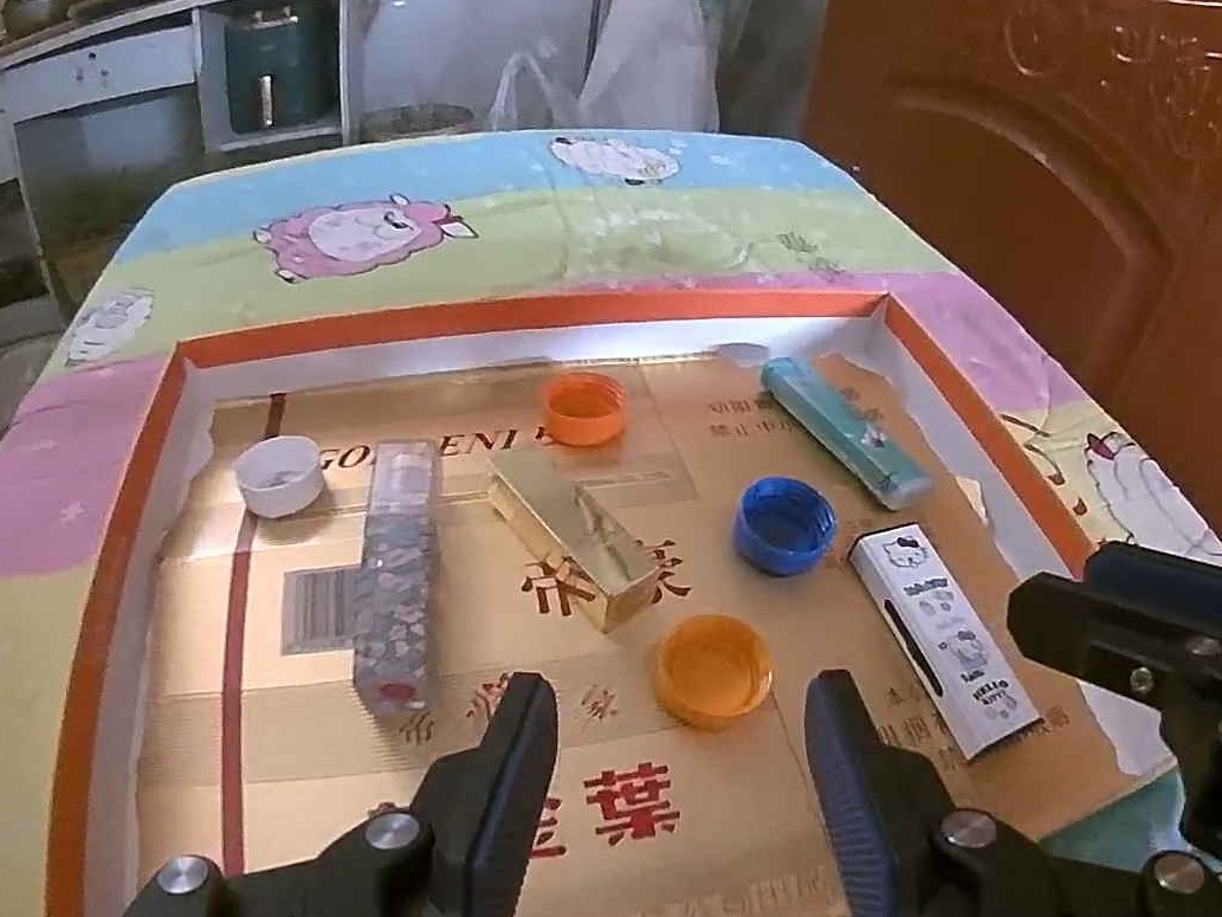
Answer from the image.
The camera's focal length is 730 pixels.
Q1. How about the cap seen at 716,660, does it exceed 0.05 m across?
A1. No.

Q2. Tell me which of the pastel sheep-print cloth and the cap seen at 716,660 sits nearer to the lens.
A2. That would be the cap.

